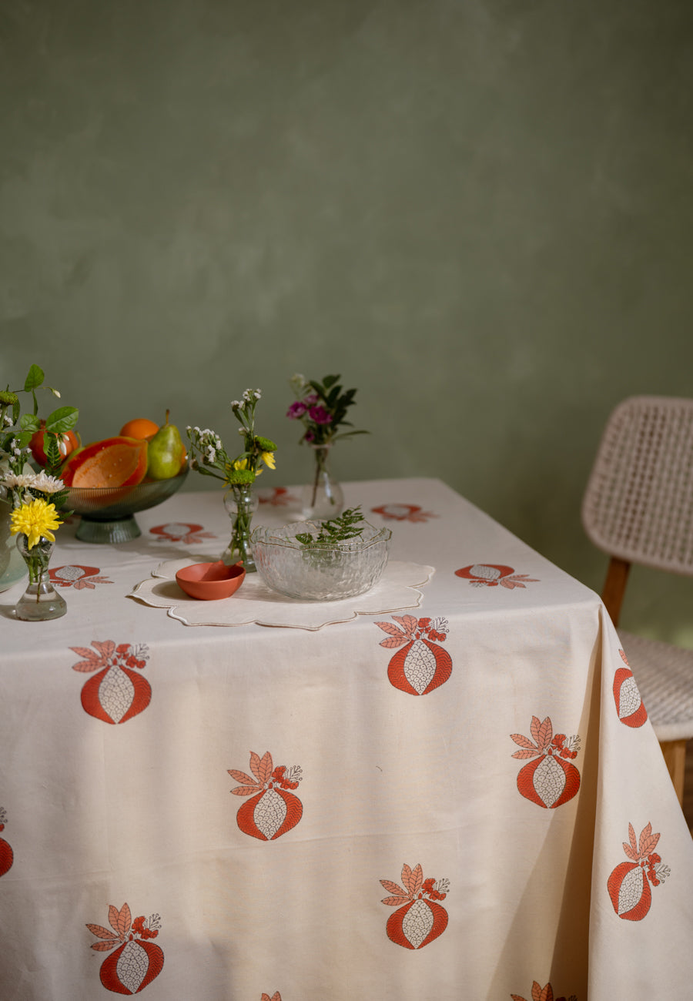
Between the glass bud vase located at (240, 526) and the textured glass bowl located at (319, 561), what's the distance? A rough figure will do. about 16 centimetres
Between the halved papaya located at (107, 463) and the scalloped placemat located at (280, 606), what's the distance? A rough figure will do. about 36 centimetres
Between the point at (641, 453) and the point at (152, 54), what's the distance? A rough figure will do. about 111 centimetres
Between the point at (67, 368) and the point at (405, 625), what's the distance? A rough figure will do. about 107 centimetres
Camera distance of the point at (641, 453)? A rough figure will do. about 234 centimetres
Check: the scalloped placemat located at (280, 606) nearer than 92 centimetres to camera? nope
